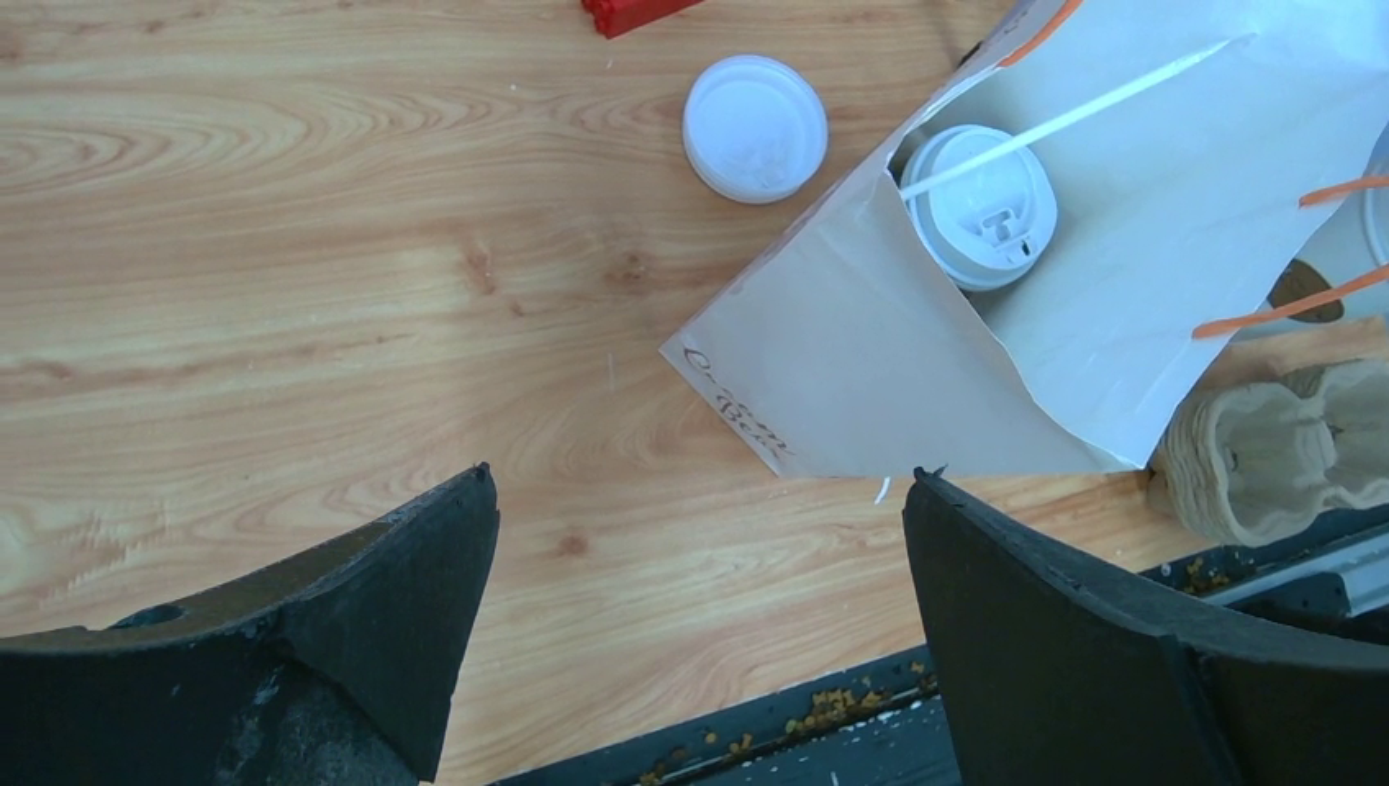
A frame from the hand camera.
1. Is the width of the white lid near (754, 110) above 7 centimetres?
yes
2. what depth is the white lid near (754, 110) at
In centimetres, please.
roughly 45.0 centimetres
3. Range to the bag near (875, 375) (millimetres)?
roughly 262 millimetres
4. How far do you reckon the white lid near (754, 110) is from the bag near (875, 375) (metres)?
roughly 0.260 metres
